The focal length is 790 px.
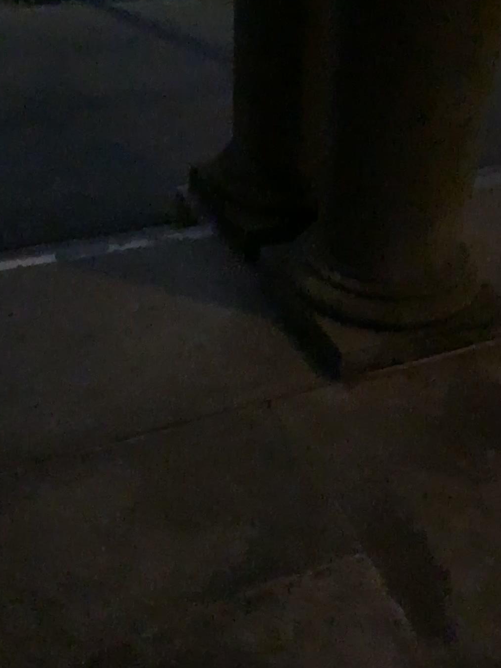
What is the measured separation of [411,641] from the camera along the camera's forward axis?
4.93 feet

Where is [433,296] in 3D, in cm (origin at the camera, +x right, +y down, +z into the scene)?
(51, -10, 216)

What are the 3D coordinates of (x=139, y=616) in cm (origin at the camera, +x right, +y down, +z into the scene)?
(-21, 54, 154)

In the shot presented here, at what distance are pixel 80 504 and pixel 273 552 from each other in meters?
0.44

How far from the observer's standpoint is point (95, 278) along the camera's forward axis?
250cm

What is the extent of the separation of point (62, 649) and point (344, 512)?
644mm

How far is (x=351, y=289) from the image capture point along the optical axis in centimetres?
213

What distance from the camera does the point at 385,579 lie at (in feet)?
5.29

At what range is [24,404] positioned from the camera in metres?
2.00

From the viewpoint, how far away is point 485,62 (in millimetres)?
1812

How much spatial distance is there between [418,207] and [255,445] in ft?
2.41

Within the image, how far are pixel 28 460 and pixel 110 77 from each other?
3261 millimetres

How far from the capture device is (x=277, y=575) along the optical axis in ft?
5.30

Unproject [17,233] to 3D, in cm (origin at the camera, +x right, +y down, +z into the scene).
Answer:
(-88, -38, 300)

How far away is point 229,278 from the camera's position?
2520mm

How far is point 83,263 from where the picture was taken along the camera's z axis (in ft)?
8.45

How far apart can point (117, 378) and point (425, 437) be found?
81 cm
